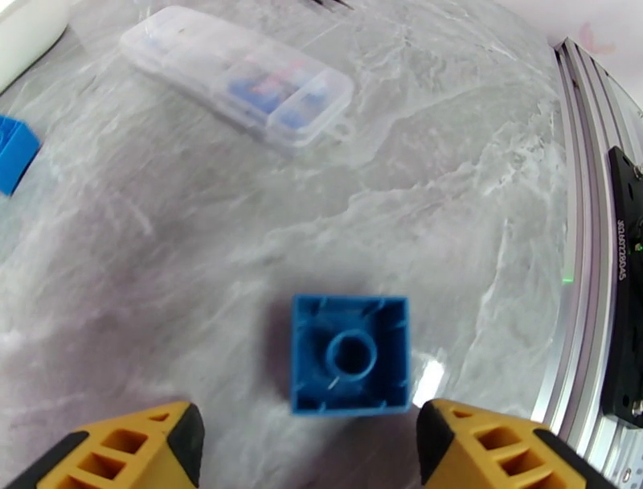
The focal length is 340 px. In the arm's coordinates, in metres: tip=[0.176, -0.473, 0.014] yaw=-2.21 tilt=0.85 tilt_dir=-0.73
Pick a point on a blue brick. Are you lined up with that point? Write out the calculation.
Blue brick: pixel (351, 342)
Where the gripper would land if it went straight down: (320, 417)
Gap right in the picture ≈ 0.007 m
Gap up in the picture ≈ 0.022 m
Picture right, in the arm's axes = (cos(yaw), sin(yaw)) = (cos(-2.21), sin(-2.21)) = (-0.597, -0.803)
Picture up, in the arm's axes = (-sin(yaw), cos(yaw)) = (0.803, -0.597)
Move = gap right × picture right + gap up × picture up = 0.007 × (-0.597, -0.803) + 0.022 × (0.803, -0.597) = (0.013, -0.019) m
Target = tip + move = (0.176, -0.473) + (0.013, -0.019) = (0.189, -0.492) m
Length of the move = √(0.013² + (-0.019)²) = 0.023 m
Lined up (within 0.02 m)? 0.023 ≥ 0.02, so no
